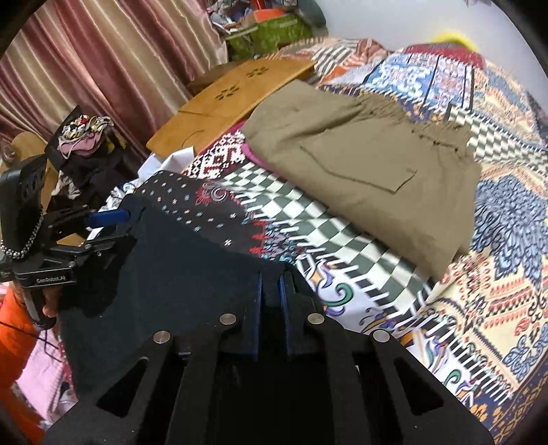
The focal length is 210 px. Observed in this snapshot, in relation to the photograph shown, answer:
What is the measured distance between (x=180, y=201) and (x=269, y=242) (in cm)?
11.7

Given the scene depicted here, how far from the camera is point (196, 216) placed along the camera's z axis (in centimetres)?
19.9

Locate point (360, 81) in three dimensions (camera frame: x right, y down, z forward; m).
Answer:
(0.196, -0.307, 0.336)

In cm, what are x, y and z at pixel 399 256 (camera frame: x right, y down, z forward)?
(10.0, 2.2, 13.8)

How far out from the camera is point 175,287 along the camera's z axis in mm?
129

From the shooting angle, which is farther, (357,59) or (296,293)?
(357,59)

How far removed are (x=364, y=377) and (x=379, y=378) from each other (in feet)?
0.035

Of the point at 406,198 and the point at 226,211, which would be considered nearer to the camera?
the point at 406,198

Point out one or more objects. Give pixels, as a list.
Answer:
- beaded black-and-white band (22,253)
- orange sleeve (14,322)

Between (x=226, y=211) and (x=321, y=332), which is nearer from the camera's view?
(x=321, y=332)

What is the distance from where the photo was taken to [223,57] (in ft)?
3.769

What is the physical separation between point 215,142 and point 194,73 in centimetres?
131.8

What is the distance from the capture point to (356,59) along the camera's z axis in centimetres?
53.5

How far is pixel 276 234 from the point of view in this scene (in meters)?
0.172

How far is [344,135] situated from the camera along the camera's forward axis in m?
0.202

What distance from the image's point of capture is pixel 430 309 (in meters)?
0.104

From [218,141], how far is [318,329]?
1.054ft

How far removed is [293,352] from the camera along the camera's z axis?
59 millimetres
